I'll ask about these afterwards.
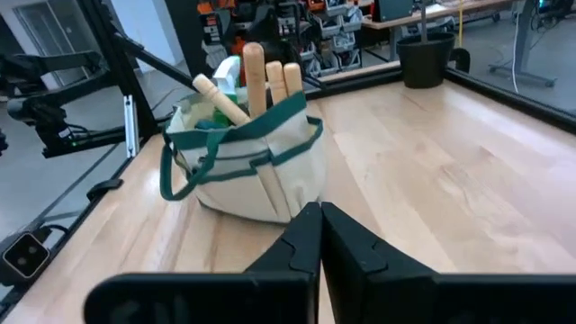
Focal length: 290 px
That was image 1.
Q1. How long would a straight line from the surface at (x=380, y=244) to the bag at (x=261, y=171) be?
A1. 23.3 centimetres

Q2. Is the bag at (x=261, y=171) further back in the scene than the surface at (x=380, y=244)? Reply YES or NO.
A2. YES

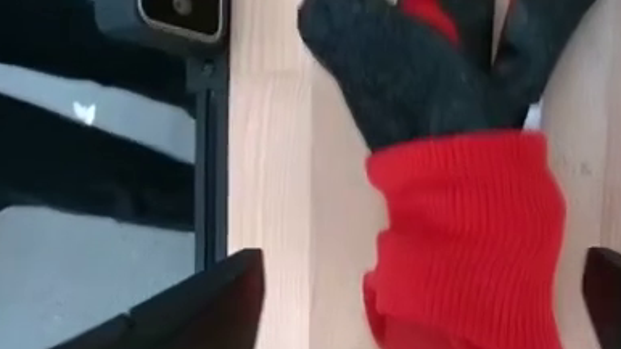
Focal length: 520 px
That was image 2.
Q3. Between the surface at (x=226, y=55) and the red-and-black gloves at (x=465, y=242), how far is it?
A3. 15.7 centimetres

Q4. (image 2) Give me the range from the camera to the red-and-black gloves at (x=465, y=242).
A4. 14.2 centimetres

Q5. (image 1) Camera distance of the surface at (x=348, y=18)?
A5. 217.3 centimetres

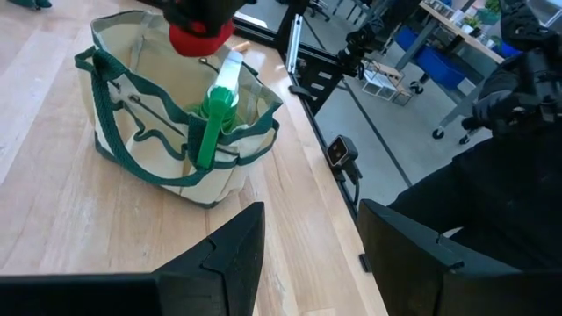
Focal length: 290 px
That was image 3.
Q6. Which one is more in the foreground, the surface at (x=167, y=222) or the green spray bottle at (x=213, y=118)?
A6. The green spray bottle at (x=213, y=118)

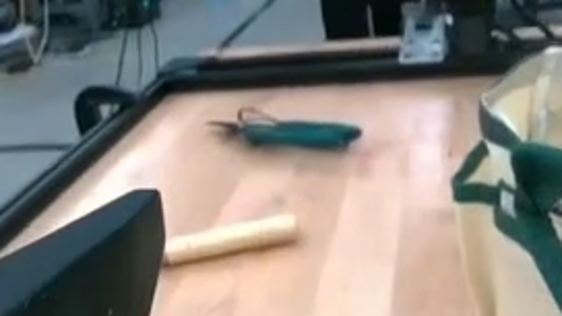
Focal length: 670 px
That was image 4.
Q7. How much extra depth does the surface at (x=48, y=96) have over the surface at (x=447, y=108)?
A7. 316.7 centimetres

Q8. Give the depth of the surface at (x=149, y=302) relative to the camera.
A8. 10.6 centimetres

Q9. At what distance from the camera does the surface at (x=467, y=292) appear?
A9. 39.7 centimetres

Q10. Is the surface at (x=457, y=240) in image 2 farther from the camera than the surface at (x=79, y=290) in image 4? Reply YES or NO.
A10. YES

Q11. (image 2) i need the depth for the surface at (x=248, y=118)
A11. 24.8 centimetres

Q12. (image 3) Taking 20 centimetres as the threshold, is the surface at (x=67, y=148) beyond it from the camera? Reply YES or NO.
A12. YES

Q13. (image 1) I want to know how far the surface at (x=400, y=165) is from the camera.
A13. 41.5 centimetres

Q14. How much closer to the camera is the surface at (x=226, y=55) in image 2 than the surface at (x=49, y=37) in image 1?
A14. 478.5 centimetres

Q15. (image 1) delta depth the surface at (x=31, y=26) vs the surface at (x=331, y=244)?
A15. 481.0 centimetres

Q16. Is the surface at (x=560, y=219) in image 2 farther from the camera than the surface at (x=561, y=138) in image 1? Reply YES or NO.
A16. NO

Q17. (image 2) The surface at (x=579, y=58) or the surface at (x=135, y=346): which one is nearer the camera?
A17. The surface at (x=135, y=346)

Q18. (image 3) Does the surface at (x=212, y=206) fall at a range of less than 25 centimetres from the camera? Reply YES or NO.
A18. NO

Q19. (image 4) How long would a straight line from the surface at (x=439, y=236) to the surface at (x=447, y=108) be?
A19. 22.8 centimetres

